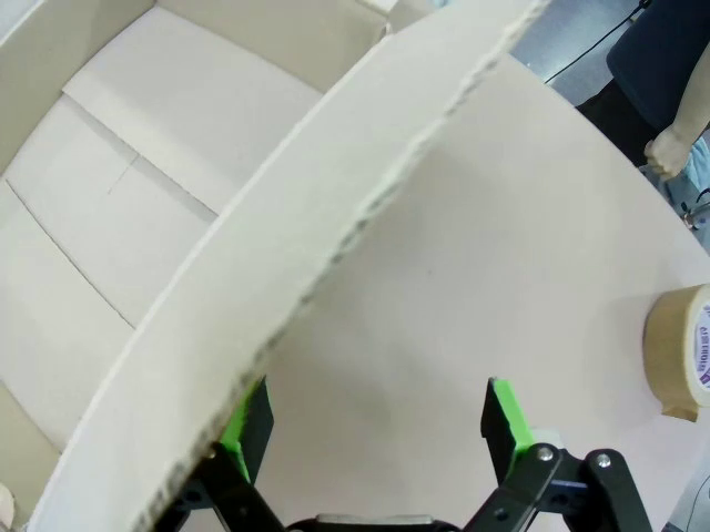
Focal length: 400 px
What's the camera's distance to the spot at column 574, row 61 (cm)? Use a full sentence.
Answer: Along the camera's viewing axis, the spot at column 574, row 61 is 140.0 cm out.
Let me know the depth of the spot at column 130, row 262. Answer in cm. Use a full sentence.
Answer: The distance between the lens and the spot at column 130, row 262 is 24.9 cm.
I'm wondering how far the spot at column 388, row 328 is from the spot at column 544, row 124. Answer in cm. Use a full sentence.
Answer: The estimated distance from the spot at column 388, row 328 to the spot at column 544, row 124 is 22.5 cm.
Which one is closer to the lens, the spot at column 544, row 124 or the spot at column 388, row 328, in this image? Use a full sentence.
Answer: Of the spot at column 544, row 124 and the spot at column 388, row 328, the shallower in depth is the spot at column 388, row 328.
